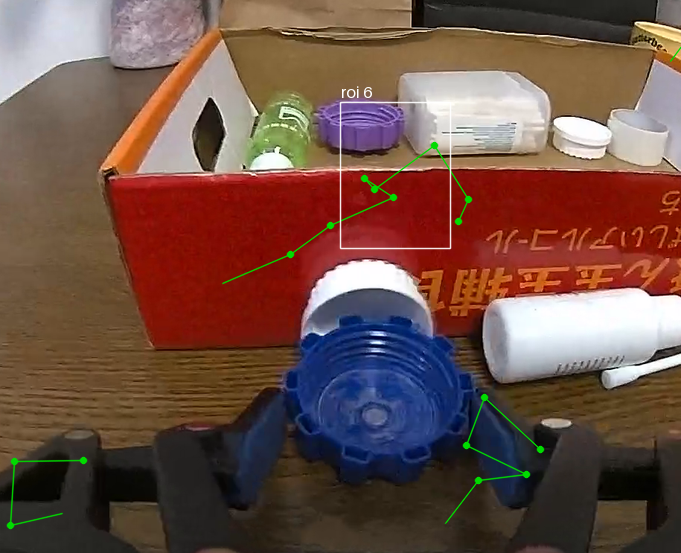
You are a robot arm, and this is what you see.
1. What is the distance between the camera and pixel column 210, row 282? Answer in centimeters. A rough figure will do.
18 centimetres
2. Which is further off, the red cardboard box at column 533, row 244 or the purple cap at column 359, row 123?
The purple cap
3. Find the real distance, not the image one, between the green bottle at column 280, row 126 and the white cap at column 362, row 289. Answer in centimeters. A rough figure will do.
16 centimetres
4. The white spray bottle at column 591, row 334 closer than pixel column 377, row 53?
Yes
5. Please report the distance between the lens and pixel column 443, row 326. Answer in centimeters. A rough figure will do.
19 centimetres
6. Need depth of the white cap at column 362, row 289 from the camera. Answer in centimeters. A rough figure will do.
16 centimetres
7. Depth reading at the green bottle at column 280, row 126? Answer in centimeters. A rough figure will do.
29 centimetres
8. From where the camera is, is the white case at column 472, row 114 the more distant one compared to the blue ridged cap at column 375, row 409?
Yes
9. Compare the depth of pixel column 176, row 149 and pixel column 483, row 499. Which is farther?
Pixel column 176, row 149
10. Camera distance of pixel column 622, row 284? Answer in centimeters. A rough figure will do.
19 centimetres
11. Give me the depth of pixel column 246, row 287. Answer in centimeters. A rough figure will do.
18 centimetres
